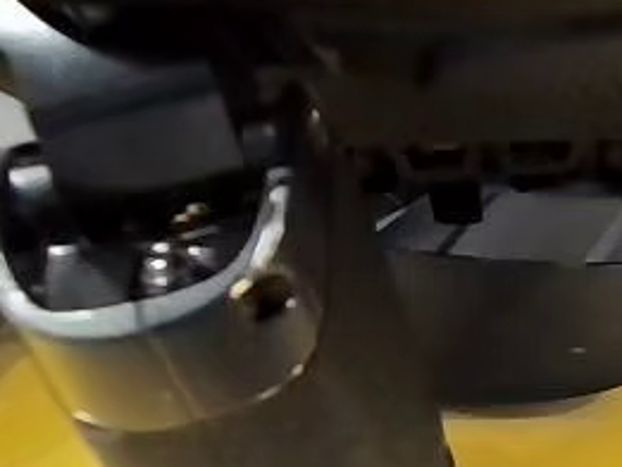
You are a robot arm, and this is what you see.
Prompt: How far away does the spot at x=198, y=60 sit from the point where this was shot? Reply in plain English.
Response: The spot at x=198, y=60 has a depth from the camera of 57 mm.

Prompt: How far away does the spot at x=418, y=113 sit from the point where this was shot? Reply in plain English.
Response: The spot at x=418, y=113 has a depth from the camera of 65 mm.

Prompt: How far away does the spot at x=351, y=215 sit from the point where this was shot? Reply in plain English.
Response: The spot at x=351, y=215 has a depth from the camera of 61 mm.

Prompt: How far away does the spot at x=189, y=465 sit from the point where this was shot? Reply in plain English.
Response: The spot at x=189, y=465 has a depth from the camera of 58 mm.

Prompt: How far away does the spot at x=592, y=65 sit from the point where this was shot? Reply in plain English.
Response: The spot at x=592, y=65 has a depth from the camera of 56 mm.

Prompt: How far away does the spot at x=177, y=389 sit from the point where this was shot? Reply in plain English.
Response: The spot at x=177, y=389 has a depth from the camera of 54 mm.

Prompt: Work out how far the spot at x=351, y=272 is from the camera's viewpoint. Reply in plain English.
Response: The photo places the spot at x=351, y=272 at a depth of 59 mm.

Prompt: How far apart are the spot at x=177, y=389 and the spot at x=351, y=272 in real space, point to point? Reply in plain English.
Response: The spot at x=177, y=389 and the spot at x=351, y=272 sit about 16 mm from each other.

